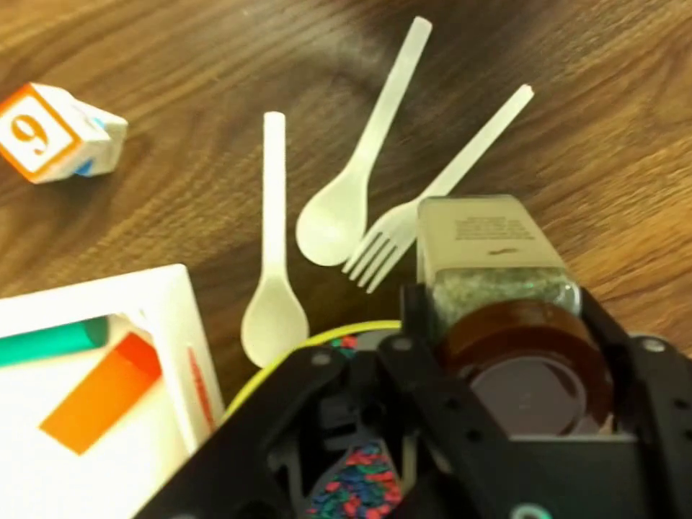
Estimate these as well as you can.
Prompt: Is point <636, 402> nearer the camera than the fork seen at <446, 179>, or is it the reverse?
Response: Point <636, 402> is closest.

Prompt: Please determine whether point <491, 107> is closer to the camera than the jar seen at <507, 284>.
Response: no

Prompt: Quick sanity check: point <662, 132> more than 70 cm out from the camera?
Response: no

